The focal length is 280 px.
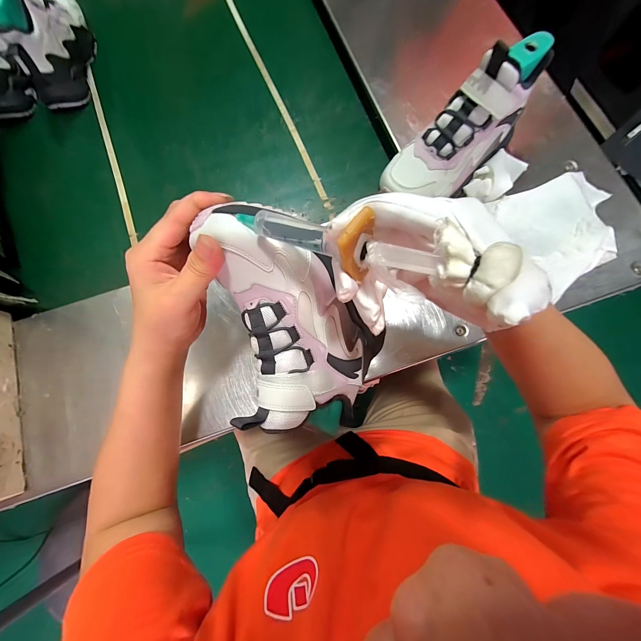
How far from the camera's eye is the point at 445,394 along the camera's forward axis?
0.568 metres

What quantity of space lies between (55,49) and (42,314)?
0.449m

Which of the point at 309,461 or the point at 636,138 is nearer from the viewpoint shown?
the point at 309,461

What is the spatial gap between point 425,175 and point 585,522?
0.374m

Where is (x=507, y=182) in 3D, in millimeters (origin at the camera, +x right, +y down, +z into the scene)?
(257, -189, 390)

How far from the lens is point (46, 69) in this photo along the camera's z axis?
0.465m

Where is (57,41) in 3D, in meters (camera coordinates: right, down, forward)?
(-0.437, -0.462, 0.470)

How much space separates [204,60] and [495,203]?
2.052ft

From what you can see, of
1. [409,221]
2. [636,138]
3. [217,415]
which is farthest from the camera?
[636,138]

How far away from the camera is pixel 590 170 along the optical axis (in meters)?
0.434

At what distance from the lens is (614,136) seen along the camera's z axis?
3.715 ft

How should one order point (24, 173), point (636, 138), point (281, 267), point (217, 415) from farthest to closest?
point (636, 138), point (24, 173), point (217, 415), point (281, 267)

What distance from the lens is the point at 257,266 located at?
21.6 centimetres

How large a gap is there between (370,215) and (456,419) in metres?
0.502

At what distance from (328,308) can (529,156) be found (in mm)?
466

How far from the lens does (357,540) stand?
0.225m

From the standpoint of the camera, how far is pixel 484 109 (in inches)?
12.89

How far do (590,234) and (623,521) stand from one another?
0.351m

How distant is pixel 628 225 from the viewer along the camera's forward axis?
15.97 inches

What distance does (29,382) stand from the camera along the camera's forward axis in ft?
1.248

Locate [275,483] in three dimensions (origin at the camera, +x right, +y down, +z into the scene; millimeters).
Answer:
(-75, 270, 471)

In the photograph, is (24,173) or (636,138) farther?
(636,138)

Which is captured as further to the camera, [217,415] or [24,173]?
[24,173]
